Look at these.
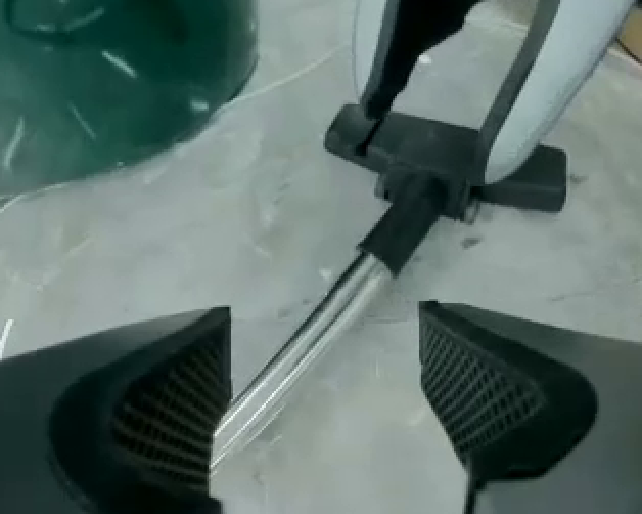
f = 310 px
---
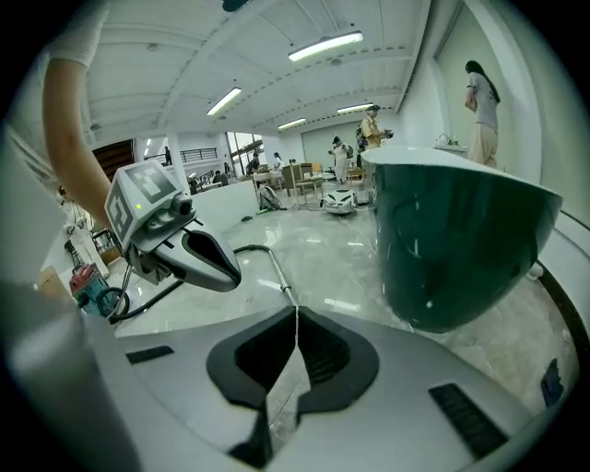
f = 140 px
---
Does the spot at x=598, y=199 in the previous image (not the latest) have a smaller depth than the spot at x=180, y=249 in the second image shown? nope
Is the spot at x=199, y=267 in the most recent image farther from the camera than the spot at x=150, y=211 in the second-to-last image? nope
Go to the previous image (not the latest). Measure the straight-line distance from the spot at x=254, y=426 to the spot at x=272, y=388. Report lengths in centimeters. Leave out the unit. 3.2
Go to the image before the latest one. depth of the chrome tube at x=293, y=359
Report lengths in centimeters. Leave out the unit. 21.2
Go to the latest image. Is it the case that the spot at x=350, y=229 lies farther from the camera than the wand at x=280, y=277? yep
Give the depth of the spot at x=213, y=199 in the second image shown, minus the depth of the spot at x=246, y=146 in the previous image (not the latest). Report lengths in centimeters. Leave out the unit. 125.4
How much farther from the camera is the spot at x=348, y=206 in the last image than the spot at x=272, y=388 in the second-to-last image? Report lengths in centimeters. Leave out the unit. 112.7
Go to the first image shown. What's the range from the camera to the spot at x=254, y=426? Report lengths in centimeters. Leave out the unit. 21.1
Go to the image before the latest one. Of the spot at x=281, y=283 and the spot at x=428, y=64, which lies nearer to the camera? spot at x=281, y=283
